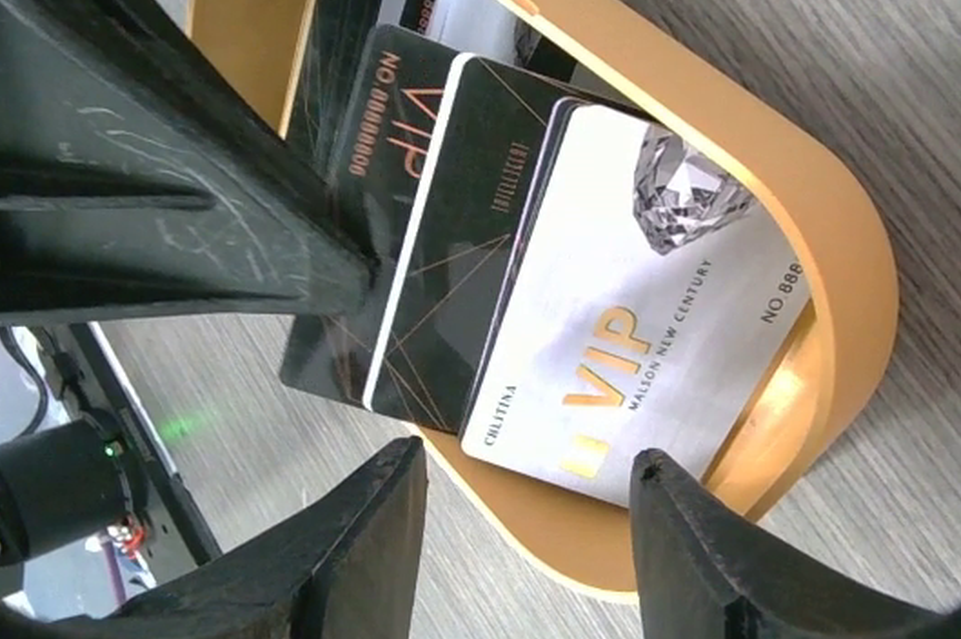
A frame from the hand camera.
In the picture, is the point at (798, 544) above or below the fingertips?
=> Below
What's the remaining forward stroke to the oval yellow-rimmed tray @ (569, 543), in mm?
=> 5
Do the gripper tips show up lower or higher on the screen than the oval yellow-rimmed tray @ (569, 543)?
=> Higher
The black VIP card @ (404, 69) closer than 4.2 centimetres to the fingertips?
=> No
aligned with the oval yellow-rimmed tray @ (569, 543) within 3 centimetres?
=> No
